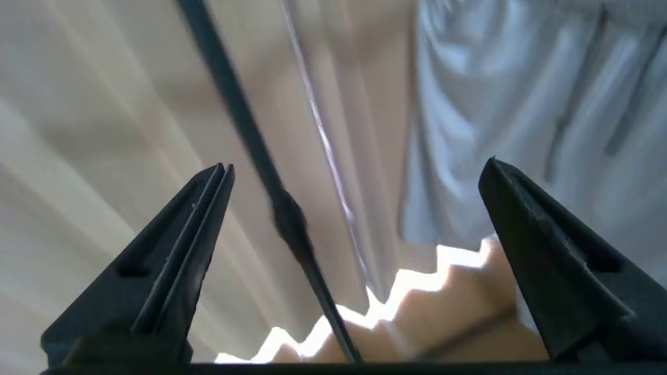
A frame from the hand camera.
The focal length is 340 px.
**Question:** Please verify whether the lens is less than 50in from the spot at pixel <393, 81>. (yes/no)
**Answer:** Yes.

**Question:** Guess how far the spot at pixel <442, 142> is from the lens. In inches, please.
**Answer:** About 21.7in.

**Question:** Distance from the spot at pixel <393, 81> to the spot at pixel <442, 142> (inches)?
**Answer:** Somewhere around 4.9in.

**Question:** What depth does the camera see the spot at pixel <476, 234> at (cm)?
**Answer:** Roughly 65.3cm from the viewpoint.

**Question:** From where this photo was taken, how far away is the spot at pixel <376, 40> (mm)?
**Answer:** Estimated at 485mm.

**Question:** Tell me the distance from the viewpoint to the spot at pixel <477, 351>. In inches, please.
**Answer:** I'd estimate 36.4in.

